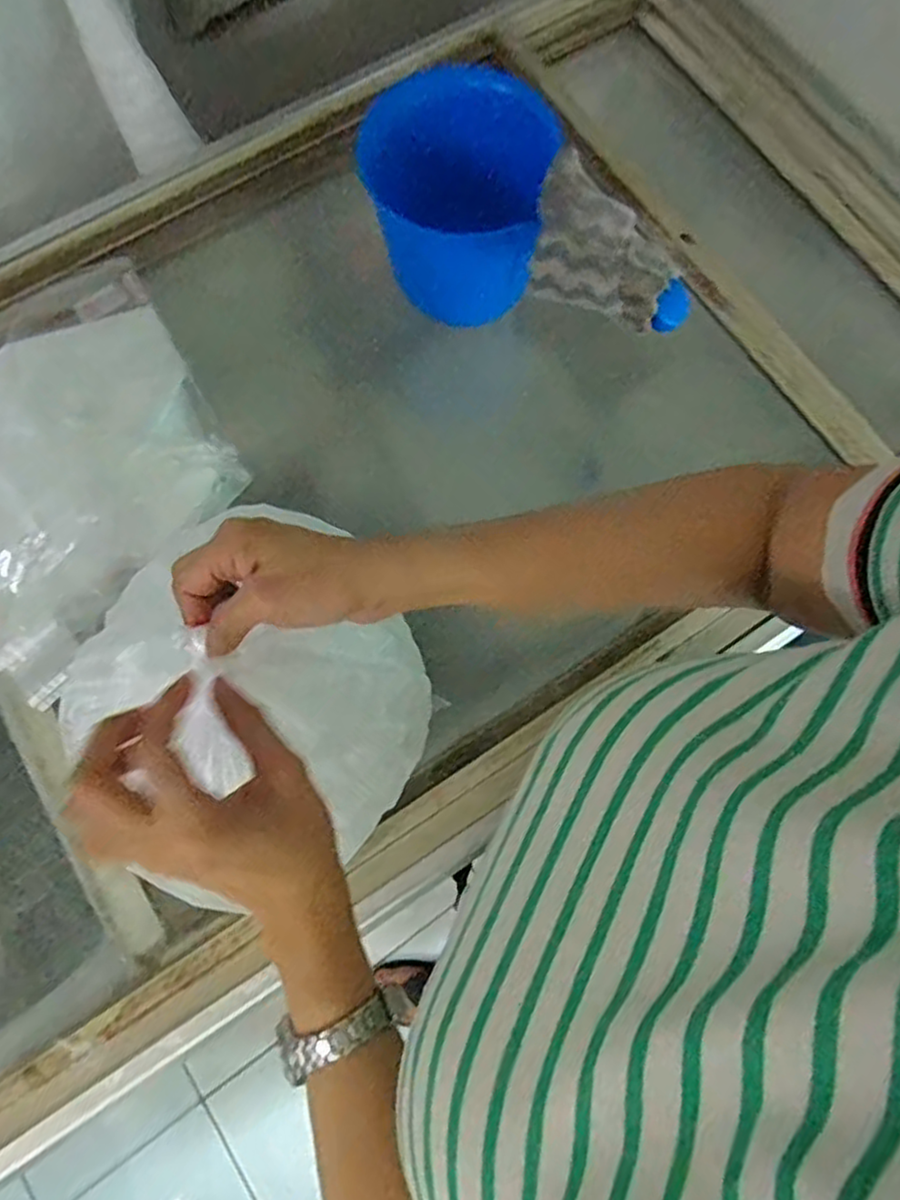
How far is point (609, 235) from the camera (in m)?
0.42
